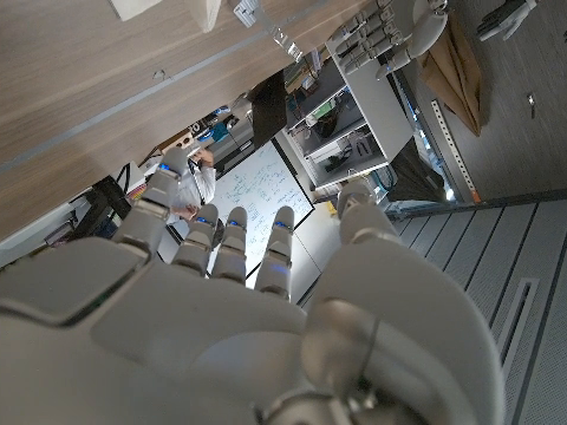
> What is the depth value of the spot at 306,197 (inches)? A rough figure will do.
92 inches
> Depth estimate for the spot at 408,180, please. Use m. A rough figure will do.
2.41 metres
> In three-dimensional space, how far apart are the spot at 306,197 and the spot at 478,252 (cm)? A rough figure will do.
131 centimetres
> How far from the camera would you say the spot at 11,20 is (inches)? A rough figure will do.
7 inches
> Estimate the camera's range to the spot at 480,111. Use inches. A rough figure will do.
73 inches
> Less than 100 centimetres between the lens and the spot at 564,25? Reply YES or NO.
NO
